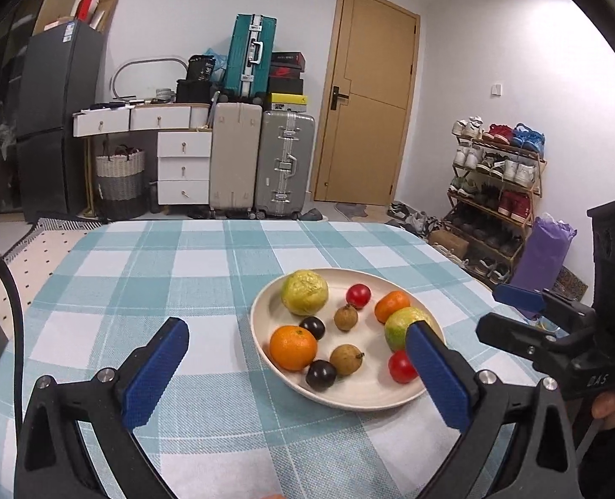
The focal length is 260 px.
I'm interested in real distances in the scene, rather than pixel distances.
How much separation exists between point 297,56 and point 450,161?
1626mm

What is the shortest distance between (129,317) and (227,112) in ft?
5.304

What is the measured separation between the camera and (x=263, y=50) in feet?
4.521

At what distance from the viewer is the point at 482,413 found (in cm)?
4.6

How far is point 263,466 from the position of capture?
147mm

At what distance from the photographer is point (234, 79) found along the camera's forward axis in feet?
4.811

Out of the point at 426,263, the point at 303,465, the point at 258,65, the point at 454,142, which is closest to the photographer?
the point at 303,465

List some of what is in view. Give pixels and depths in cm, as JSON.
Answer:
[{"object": "shoe rack", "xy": [494, 191], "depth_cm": 156.9}, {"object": "cream plate", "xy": [371, 396], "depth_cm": 21.9}]

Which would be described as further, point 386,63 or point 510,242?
point 386,63

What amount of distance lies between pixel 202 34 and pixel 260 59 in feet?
2.218

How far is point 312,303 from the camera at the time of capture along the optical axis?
0.952 feet

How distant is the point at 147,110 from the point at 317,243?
5.319 feet

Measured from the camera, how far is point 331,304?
0.340m

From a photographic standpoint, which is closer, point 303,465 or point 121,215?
point 303,465

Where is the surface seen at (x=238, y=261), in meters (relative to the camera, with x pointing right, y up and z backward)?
(-0.114, -0.019, -0.418)

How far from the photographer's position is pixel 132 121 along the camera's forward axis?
1305mm

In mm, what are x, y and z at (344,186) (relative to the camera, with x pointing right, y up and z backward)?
(378, 632, -2556)

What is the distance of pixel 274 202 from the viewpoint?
6.113 feet
